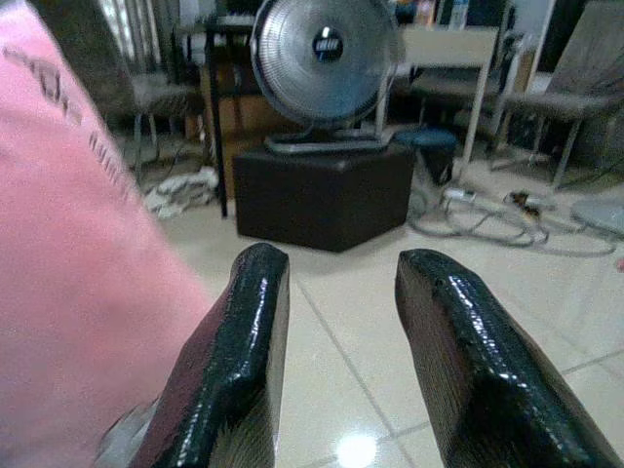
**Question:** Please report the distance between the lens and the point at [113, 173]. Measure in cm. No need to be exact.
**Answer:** Depth: 31 cm.

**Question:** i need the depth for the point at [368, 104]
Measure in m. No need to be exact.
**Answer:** Roughly 1.23 m from the viewpoint.

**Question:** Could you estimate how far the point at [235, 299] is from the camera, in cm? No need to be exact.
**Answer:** Close to 7 cm.

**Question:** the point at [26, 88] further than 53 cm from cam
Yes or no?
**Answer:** no

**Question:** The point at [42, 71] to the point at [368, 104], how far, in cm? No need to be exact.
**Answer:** I get 105 cm.

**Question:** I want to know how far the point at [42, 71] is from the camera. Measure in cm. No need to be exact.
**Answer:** I'd estimate 29 cm.

